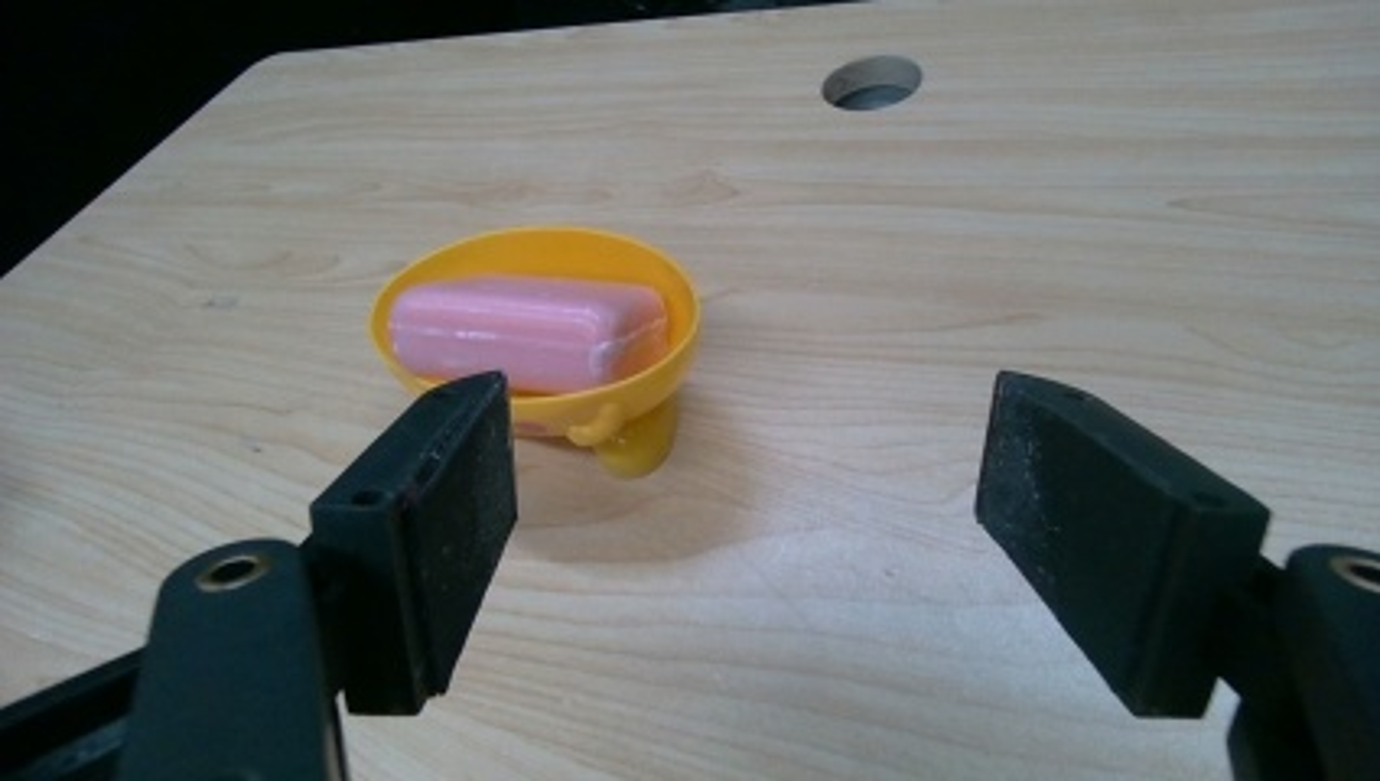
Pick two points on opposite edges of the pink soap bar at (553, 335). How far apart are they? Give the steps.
Actual size ~ 8.5 cm
Edge pixels: (392, 335), (665, 335)
Apparent size = 665 - 392 = 273 px
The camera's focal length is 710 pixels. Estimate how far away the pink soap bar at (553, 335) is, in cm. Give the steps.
Depth = focal length * actual size / apparent size = 710 * 8.5 / 273 = 22.1 cm
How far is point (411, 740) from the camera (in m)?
0.21
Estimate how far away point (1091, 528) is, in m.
0.08
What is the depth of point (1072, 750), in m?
0.17
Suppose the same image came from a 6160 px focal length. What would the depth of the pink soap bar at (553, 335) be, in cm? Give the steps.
Depth = focal length * actual size / apparent size = 6160 * 8.5 / 273 = 191.8 cm
